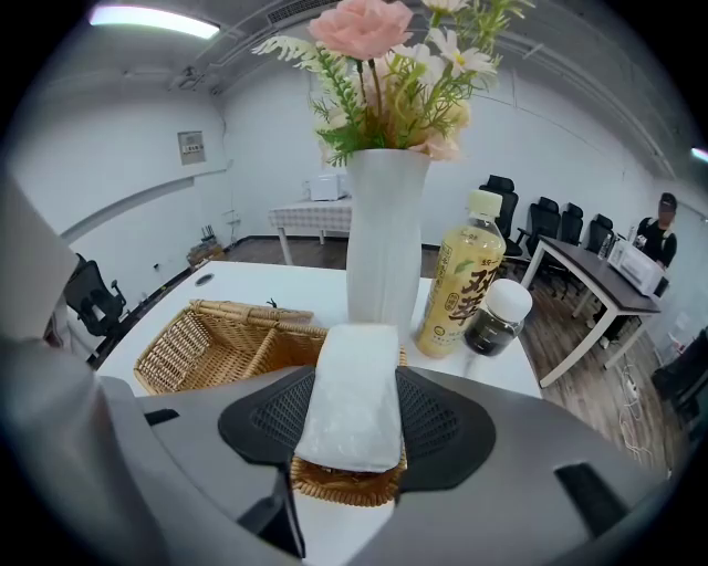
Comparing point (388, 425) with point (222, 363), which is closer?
point (388, 425)

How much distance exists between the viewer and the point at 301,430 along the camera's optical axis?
82 millimetres

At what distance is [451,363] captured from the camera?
20.6 cm

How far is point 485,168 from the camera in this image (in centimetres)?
146.9

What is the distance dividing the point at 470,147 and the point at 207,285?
261.5 centimetres

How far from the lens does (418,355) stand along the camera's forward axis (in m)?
0.22

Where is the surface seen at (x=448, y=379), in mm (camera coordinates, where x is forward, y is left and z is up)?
(78, -52, -53)

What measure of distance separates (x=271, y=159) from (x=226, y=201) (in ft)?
3.75

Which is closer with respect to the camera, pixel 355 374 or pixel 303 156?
pixel 355 374

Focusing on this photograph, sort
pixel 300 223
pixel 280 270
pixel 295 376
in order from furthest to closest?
pixel 300 223, pixel 280 270, pixel 295 376

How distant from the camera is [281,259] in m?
2.17

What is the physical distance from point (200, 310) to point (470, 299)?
331 millimetres

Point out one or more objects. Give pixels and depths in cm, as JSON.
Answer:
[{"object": "tissue pack", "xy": [352, 415], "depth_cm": 8.6}]

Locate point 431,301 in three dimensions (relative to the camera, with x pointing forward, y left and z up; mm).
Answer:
(179, -88, -18)

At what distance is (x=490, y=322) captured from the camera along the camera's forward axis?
18.6 centimetres

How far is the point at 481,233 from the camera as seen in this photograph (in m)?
0.12

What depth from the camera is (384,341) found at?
0.12m

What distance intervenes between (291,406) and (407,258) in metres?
0.14
